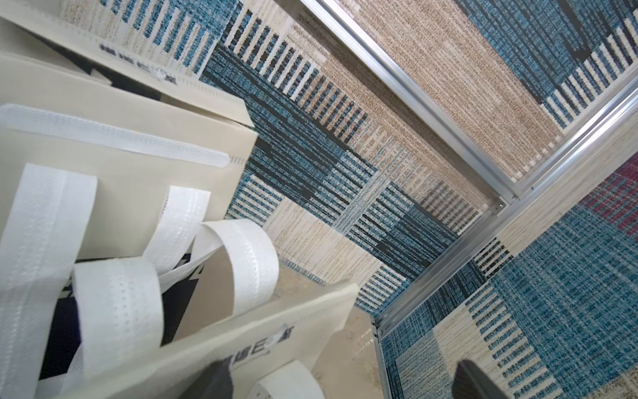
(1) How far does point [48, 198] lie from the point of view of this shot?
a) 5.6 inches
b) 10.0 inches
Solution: a) 5.6 inches
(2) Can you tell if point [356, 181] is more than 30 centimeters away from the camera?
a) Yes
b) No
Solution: a) Yes
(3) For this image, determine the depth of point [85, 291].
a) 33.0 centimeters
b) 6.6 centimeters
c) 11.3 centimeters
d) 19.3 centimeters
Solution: c) 11.3 centimeters
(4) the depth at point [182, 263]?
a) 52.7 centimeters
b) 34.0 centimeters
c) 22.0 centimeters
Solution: c) 22.0 centimeters
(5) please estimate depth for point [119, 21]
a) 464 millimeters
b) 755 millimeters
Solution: a) 464 millimeters
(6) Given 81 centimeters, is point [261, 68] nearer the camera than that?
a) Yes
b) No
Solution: a) Yes
